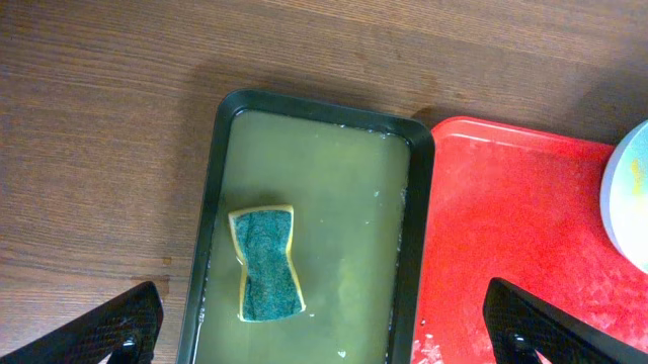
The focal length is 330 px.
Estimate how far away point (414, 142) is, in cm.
31.1
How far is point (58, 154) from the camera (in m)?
0.278
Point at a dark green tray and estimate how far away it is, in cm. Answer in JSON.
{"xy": [244, 100], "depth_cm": 28.2}
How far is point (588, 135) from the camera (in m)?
0.370
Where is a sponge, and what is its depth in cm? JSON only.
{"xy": [270, 297], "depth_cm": 26.8}
